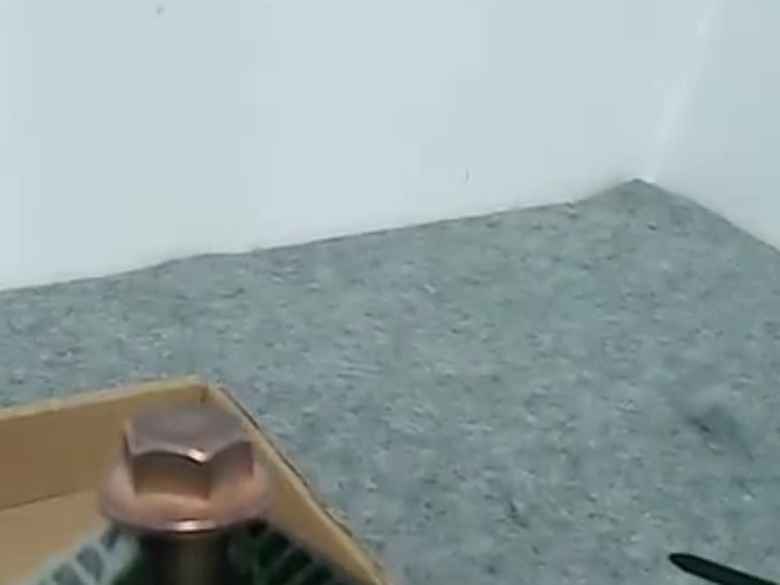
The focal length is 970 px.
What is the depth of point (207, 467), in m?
0.11
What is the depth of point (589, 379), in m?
0.48
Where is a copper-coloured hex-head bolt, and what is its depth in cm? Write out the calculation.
Position in the image: (185, 478)
Opposite edges: (178, 408), (185, 532)
Size in pixels = sqrt((185 - 178)^2 + (532 - 408)^2) = 124 px
Physical size: about 1.5 cm
Depth = focal length * physical size / size in pixels = 970 * 1.5 / 124 = 11.7 cm
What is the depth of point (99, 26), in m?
0.49
